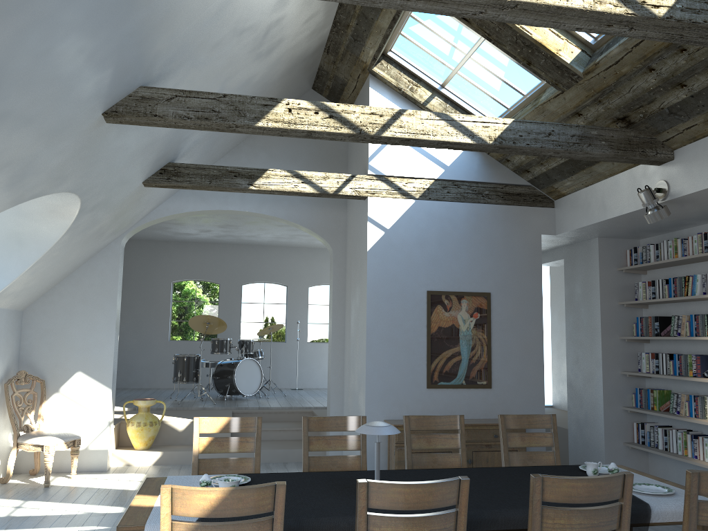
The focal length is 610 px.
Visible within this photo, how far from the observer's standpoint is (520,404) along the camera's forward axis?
674 cm

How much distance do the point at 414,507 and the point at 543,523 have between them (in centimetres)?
59

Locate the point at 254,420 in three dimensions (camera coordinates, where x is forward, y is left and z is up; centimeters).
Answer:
(428, 69, -108)

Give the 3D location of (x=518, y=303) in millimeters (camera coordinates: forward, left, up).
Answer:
(6867, -1839, -422)

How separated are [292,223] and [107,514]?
3930 millimetres

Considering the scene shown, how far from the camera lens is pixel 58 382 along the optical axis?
23.1 feet

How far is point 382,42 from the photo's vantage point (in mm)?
6147

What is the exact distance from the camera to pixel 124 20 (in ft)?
11.6

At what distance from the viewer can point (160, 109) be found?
4390 millimetres

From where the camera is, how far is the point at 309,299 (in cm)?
1299

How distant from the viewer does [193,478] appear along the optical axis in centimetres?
355

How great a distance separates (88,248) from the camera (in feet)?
22.4

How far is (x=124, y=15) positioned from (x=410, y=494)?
2.98 meters

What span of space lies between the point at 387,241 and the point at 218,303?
269 inches

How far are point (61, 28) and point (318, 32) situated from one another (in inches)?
138

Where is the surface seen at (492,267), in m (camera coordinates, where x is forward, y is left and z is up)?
(6.85, -1.55, -0.03)

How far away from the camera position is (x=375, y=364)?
6.47m

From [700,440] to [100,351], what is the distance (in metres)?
6.47

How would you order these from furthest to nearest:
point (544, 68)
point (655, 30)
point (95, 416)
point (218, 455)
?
1. point (218, 455)
2. point (95, 416)
3. point (544, 68)
4. point (655, 30)

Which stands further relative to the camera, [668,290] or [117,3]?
[668,290]

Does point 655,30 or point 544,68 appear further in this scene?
point 544,68

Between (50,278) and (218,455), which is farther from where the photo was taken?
(218,455)

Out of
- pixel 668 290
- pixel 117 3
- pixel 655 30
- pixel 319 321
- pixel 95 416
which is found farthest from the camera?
pixel 319 321
